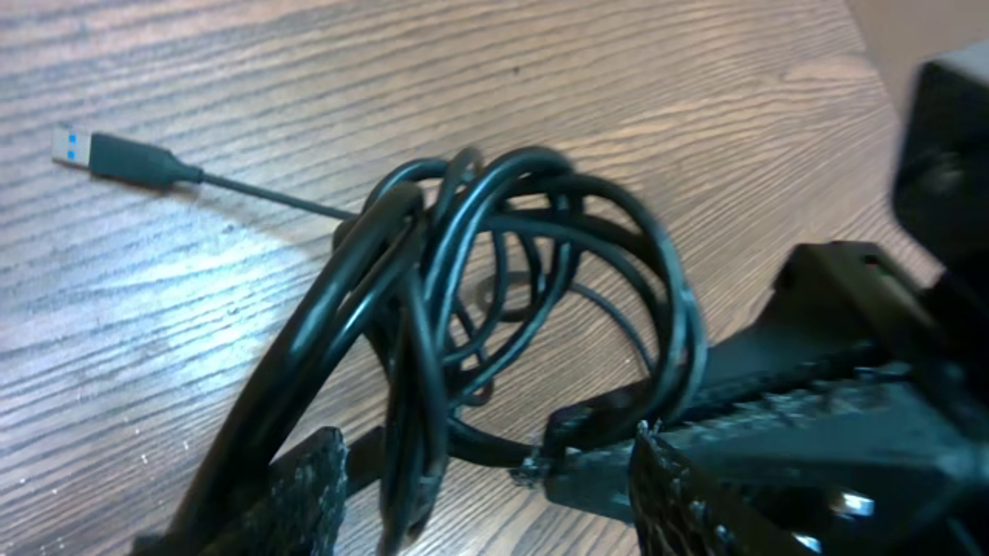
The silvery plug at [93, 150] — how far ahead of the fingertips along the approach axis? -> 11.8 cm
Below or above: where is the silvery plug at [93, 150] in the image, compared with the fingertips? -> Above
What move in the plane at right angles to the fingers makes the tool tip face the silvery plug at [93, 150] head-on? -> Left: 15.1 cm; up: 3.3 cm
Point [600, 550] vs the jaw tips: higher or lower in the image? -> Lower
